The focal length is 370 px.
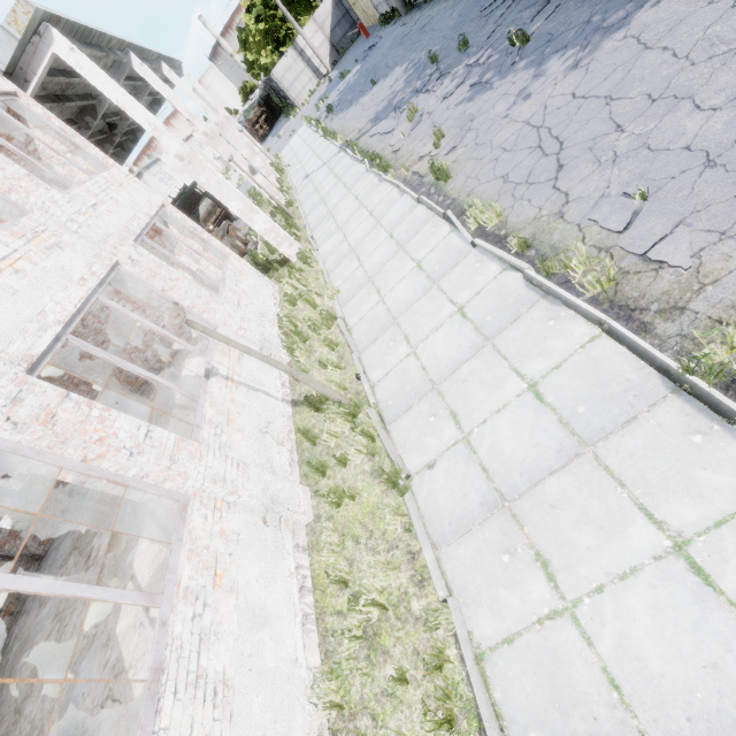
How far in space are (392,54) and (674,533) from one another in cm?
2443

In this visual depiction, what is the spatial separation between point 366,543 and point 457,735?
6.79 ft

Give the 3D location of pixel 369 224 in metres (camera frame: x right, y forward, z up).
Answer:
(0.05, 10.22, 3.98)

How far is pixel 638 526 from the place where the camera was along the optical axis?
122 inches

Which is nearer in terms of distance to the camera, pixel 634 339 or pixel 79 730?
pixel 634 339

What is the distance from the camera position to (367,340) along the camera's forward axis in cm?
737

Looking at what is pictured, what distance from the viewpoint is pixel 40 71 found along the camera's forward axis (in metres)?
8.99

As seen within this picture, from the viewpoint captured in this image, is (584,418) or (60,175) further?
(60,175)

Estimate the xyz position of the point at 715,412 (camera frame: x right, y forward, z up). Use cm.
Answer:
(291, 308, -37)

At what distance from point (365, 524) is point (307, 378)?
2348 millimetres

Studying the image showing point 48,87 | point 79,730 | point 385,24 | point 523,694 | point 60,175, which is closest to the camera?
point 523,694

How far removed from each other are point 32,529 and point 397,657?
45.3 feet

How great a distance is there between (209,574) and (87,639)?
4.48 metres

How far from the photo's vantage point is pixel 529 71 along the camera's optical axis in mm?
8344

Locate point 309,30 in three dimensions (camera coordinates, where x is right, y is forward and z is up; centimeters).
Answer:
(-529, 3350, 3073)

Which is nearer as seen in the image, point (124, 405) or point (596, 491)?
point (596, 491)

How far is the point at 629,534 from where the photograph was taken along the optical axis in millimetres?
3117

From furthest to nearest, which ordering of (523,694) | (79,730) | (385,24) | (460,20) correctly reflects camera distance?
(385,24), (460,20), (79,730), (523,694)

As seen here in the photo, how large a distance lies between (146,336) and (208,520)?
33.8 feet

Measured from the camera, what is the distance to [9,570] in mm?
10797

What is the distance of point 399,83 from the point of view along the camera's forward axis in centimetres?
1561

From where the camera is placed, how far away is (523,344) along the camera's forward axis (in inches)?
189

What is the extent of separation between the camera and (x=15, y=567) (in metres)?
10.9
